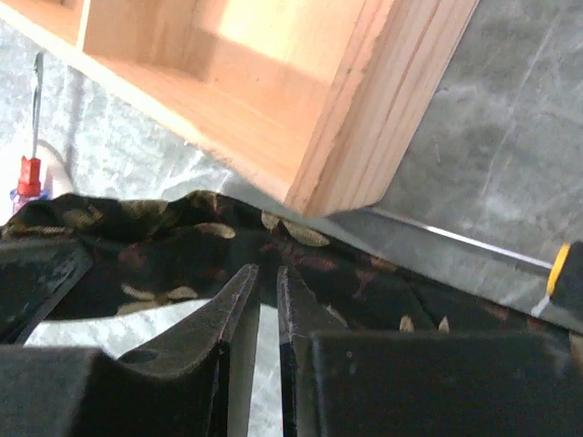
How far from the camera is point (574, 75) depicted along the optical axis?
0.115 m

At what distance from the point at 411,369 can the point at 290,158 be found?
0.351ft

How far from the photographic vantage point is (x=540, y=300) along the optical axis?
0.126 metres

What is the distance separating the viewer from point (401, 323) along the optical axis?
5.28 inches

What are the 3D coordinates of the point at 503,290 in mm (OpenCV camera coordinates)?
(63, 21, 132)

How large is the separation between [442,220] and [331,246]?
0.126 feet

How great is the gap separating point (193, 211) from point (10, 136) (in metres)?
0.228

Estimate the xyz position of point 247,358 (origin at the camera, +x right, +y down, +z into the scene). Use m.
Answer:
(-0.011, 0.035, 0.109)

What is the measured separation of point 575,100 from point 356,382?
117 millimetres

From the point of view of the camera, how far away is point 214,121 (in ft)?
0.469

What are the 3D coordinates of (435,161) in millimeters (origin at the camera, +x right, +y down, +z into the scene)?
(45, -18, 139)

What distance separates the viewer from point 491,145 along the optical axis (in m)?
0.129

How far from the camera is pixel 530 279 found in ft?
0.418

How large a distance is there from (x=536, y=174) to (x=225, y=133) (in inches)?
3.56

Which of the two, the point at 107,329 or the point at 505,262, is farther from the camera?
the point at 107,329

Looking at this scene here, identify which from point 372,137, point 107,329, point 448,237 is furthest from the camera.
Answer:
point 107,329

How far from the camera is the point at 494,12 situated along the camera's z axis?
4.89 inches

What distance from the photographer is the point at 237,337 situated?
90 mm

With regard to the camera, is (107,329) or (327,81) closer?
(327,81)

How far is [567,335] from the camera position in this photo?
0.120 metres

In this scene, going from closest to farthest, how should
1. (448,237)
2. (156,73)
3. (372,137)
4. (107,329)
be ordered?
(372,137) < (448,237) < (156,73) < (107,329)

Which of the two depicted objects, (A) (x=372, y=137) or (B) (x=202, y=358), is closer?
(B) (x=202, y=358)

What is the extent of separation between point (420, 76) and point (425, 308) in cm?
6.7
